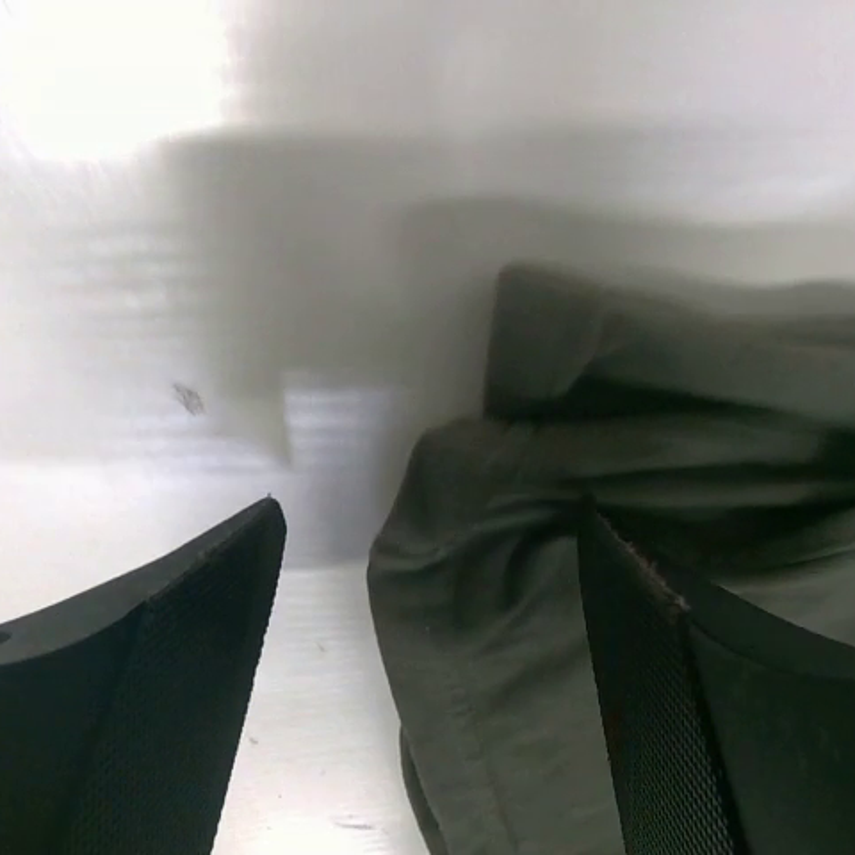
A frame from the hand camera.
Estimate the distance between the camera and the cloth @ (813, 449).
1: 0.369 metres 2: 0.231 metres 3: 0.589 metres 4: 0.145 metres
=> 4
Must the jaws be moved left so they line up with the cloth?
1: No 2: Yes
=> 1
